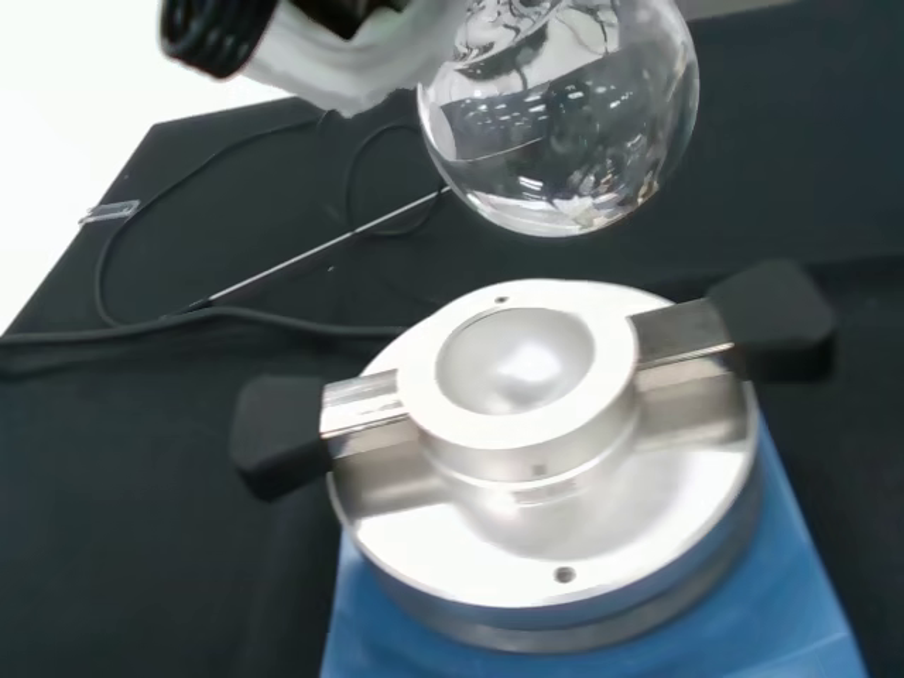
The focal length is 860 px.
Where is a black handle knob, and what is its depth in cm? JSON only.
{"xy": [277, 451], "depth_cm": 27.3}
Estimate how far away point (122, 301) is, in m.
0.584
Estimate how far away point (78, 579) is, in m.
0.409
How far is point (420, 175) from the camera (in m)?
0.620
